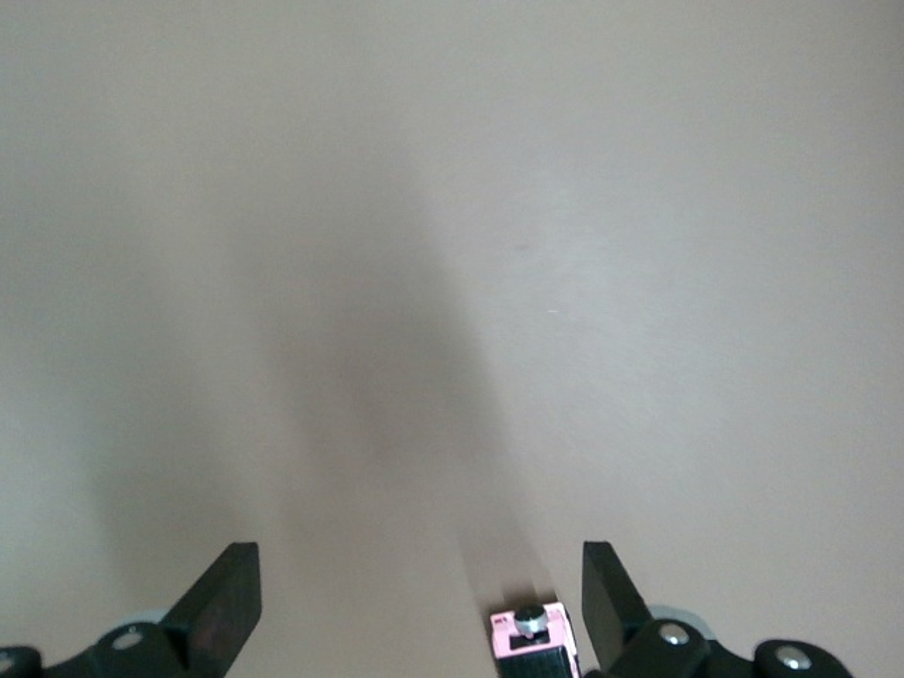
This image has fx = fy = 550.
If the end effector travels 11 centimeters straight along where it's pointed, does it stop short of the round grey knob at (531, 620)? yes
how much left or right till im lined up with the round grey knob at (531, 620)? 5.7 centimeters right
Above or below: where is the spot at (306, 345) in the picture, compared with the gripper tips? above
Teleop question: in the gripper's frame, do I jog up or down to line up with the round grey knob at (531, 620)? down
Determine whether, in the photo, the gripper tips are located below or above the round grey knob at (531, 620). above
